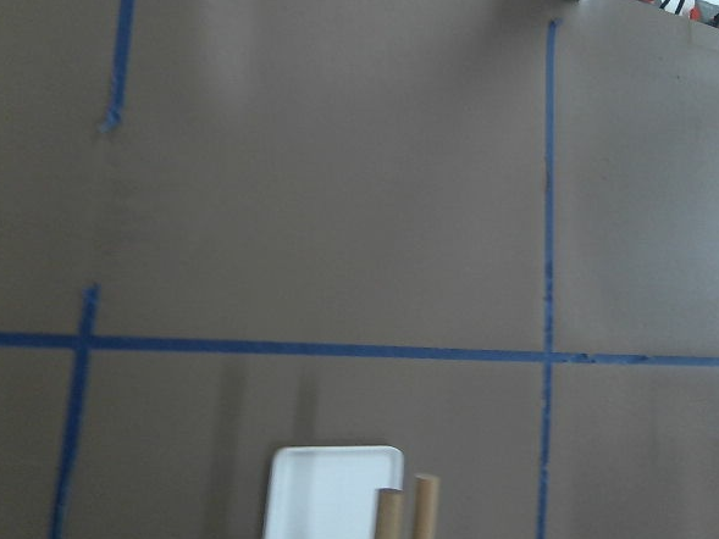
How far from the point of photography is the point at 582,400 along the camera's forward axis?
0.554 meters

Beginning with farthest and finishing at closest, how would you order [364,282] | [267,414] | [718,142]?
[718,142] > [364,282] > [267,414]

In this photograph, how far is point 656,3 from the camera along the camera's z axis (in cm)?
66.3

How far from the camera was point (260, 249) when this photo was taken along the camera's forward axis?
0.440 m

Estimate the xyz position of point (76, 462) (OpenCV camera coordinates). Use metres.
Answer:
(-0.189, 0.129, 0.376)

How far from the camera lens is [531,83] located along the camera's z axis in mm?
565

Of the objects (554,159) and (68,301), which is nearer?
(68,301)

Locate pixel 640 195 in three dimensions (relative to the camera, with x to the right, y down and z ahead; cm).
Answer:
(30.1, -7.9, 61.1)

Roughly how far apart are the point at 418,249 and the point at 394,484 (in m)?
0.198

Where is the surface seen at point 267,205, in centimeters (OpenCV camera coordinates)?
(-7.2, -5.0, 44.5)

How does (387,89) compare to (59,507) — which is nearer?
(59,507)

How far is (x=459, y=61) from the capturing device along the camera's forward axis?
533 mm

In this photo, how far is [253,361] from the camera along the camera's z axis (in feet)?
1.408

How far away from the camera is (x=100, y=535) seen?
0.378 metres

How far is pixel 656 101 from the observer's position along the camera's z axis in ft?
2.081

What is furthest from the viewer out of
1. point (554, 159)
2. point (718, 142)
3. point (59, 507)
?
point (718, 142)

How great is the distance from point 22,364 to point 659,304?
59.2cm

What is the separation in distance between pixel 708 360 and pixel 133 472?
1.953ft

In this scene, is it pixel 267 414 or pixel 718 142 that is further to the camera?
pixel 718 142

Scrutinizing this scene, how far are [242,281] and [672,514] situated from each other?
0.505 meters

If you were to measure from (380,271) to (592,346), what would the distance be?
243 mm

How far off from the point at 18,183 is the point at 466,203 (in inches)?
14.02

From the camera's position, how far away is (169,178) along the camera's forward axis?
16.41 inches
